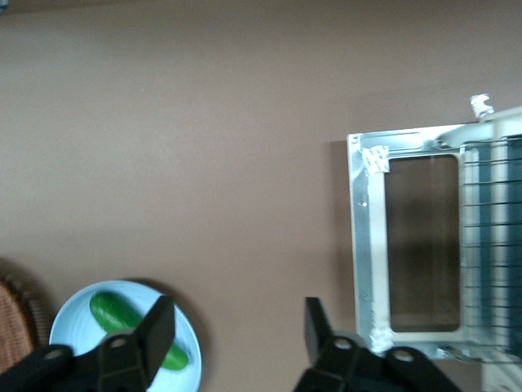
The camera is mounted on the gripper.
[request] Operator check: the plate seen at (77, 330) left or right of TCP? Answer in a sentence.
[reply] To line up with the plate seen at (77, 330), the gripper must shift left.
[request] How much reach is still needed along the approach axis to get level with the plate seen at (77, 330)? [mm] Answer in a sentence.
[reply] Measured along the approach axis, the fingertips are short of the plate seen at (77, 330) by 285mm.
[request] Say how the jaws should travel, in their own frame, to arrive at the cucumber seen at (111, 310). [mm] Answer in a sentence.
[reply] It's 203mm to the left, 139mm down and 259mm forward in the gripper's frame.
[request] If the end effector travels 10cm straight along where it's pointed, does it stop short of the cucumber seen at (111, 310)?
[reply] Yes.
